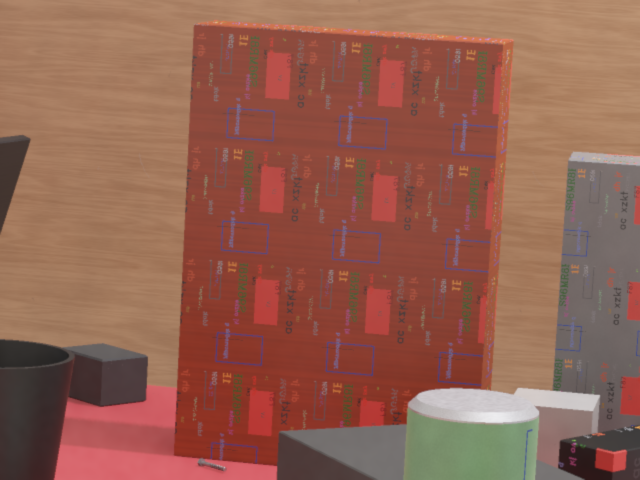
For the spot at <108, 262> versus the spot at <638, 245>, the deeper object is the spot at <108, 262>.
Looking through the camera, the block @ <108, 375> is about 1.74m away.
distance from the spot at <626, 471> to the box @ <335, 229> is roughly 0.25m
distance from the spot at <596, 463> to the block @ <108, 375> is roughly 0.42m
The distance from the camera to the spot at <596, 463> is 1.46m.
